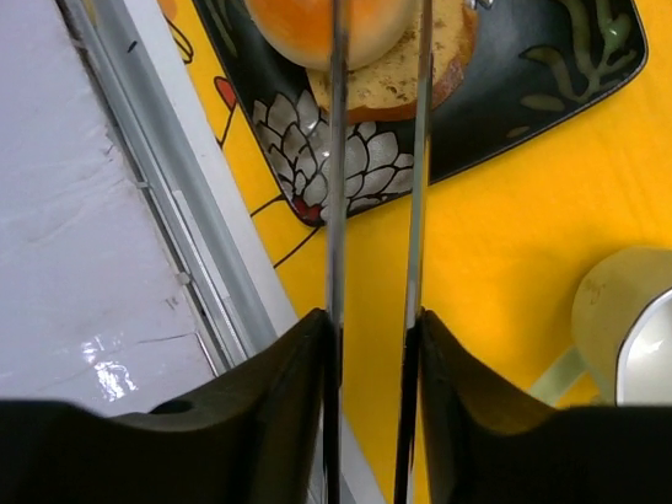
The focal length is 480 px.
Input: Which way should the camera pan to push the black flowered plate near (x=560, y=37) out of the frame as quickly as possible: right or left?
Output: left
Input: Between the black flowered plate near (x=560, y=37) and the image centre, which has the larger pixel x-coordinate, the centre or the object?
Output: the object
